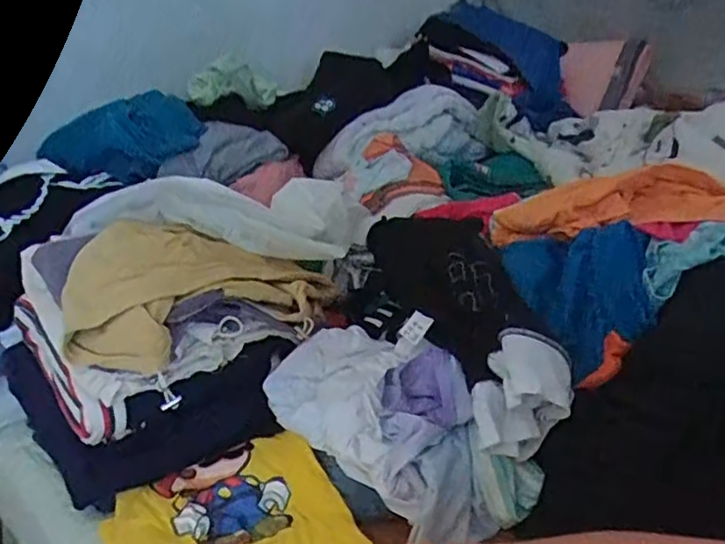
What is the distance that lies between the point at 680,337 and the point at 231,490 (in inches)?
19.37

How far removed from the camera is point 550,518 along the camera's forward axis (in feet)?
2.03

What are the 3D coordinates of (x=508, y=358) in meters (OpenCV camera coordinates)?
(0.139, 0.082, 0.595)

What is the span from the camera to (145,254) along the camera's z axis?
0.66 m

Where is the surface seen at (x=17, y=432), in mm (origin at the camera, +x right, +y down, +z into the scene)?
(-407, 189, 739)

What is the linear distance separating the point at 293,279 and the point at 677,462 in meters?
0.43

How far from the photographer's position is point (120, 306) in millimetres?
595

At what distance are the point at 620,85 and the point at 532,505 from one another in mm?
1584

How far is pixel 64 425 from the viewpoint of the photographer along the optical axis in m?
0.64

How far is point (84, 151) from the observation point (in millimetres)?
1162

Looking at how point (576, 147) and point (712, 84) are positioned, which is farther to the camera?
point (712, 84)

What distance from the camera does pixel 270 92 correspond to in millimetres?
1425

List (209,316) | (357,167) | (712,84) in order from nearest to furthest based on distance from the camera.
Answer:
(209,316), (357,167), (712,84)

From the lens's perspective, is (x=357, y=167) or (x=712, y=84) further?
(x=712, y=84)

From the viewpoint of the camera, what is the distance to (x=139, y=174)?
1.19 metres

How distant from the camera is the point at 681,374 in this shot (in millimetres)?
641

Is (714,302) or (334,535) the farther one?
(714,302)

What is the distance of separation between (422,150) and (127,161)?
59.4cm

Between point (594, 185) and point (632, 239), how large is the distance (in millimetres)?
107

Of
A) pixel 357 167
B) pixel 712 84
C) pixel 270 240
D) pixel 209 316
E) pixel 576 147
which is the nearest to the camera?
pixel 209 316

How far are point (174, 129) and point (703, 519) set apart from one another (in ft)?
3.46

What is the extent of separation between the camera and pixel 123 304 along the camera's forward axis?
59.9 cm

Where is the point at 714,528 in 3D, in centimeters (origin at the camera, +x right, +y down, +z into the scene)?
(32.9, 24.0, 58.6)
